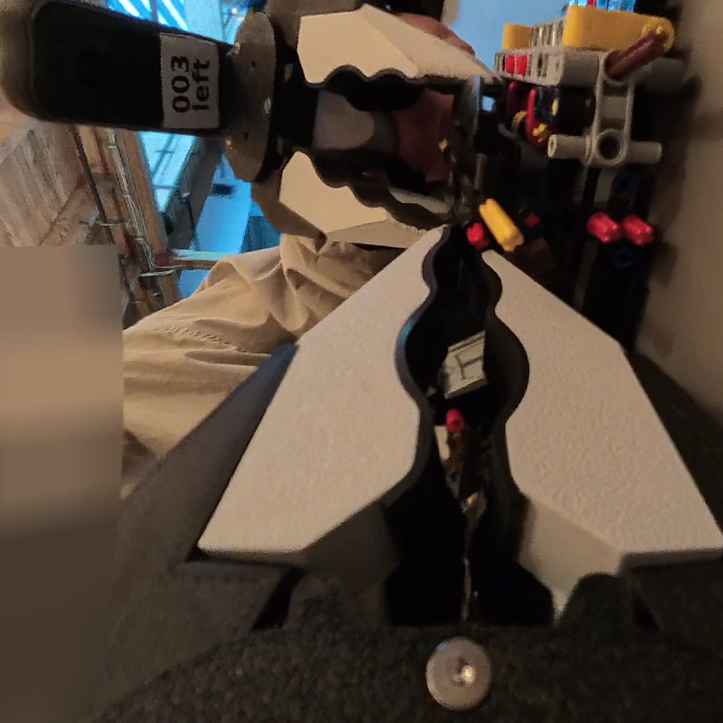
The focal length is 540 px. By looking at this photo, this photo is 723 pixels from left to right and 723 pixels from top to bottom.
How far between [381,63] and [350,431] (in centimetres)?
14.1

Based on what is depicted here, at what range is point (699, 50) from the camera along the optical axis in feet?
0.316

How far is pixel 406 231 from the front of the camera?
0.177m

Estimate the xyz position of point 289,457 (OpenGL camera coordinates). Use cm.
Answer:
(-0.9, -1.3, -8.1)

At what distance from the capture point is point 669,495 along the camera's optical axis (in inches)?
2.59

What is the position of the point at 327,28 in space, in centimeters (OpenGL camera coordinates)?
(-1.2, 12.5, -19.5)

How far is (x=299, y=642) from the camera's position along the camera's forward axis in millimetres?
57

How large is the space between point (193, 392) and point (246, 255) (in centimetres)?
15.8

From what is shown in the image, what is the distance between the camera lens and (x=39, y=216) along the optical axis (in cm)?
517.9

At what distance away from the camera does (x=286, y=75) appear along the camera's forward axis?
0.727 feet

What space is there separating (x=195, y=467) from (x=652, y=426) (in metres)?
0.065

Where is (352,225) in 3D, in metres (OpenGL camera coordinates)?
(-0.002, 0.050, -0.194)

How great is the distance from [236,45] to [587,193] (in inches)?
8.01

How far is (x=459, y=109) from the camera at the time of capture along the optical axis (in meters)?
0.145

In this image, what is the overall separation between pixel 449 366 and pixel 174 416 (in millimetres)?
395

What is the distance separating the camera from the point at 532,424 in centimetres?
7.9

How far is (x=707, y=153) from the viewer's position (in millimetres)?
96
